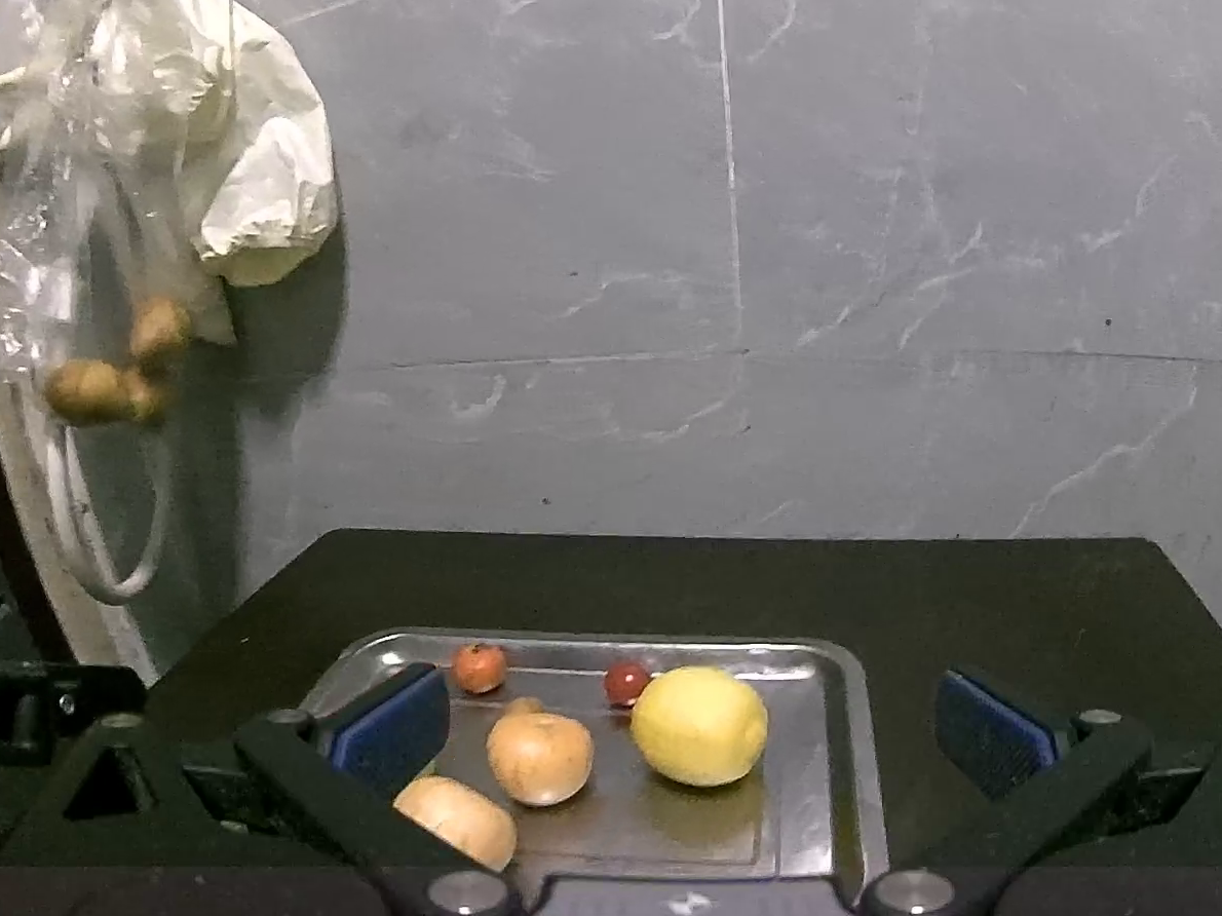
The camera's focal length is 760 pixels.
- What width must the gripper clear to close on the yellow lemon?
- 2 in
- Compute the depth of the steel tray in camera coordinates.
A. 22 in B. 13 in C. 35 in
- B
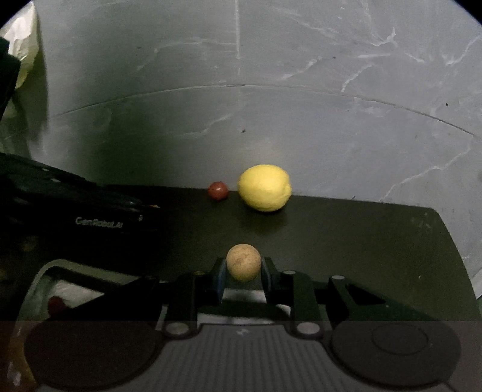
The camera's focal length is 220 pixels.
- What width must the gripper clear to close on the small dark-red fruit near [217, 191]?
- 1 in
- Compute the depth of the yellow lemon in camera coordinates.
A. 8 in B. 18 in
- A
